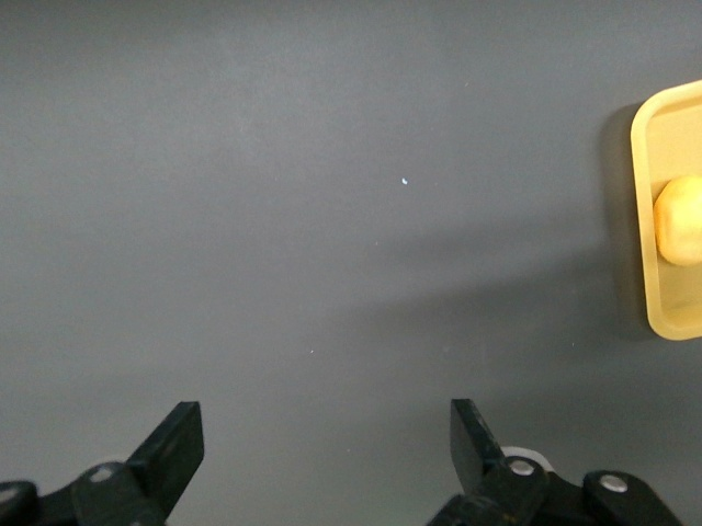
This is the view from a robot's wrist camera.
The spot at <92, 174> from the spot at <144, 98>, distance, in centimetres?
10.5

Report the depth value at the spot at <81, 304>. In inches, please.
20.0

